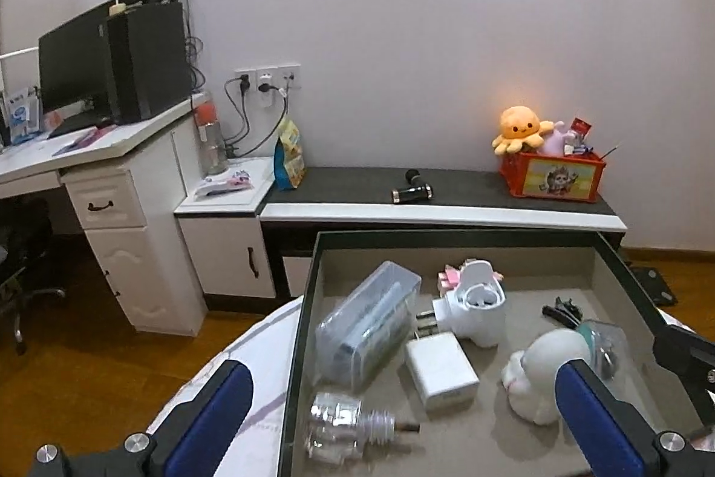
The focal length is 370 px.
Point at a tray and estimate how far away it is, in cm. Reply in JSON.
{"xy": [620, 269], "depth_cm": 30.4}
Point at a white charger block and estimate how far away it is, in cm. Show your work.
Pixel: (441, 373)
Edge pixels: (428, 336), (456, 406)
Apparent size = √((456 - 428)² + (406 - 336)²) = 75 px
Actual size ≈ 5.5 cm
Distance from the camera = focal length × actual size / apparent size = 370 × 5.5 / 75 = 27.1 cm
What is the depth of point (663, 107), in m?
1.173
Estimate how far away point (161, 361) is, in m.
1.067
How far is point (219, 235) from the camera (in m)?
1.079
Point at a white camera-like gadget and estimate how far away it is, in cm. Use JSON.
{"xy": [479, 304], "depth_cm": 27.8}
